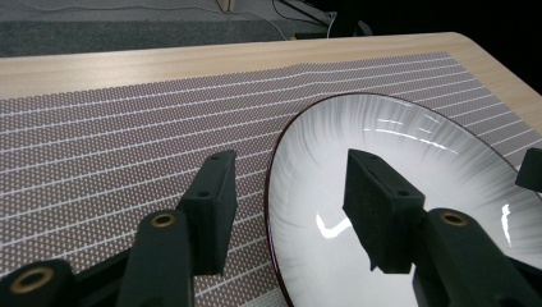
Which is the more faraway one, the spot at pixel [17, 50] or the spot at pixel [198, 119]? the spot at pixel [17, 50]
Report the depth value at the spot at pixel [225, 19]. Give it in inches. 56.1in
How far off is the spot at pixel [239, 131] from whoever took this picture, in inches? 7.4in
Between the spot at pixel [198, 119] and the spot at pixel [17, 50], what's the distance, in inches? 48.2in
How far is the spot at pixel [444, 134] from where the picture was taken, in inches? 7.8in
Say the depth of the spot at pixel [177, 55]. Give it in inches. 8.5in
Could you work out the distance between the spot at pixel [239, 131] and the spot at pixel [444, 134], in inches? 5.7in
is the camera less than 20in away from the spot at pixel [160, 62] yes
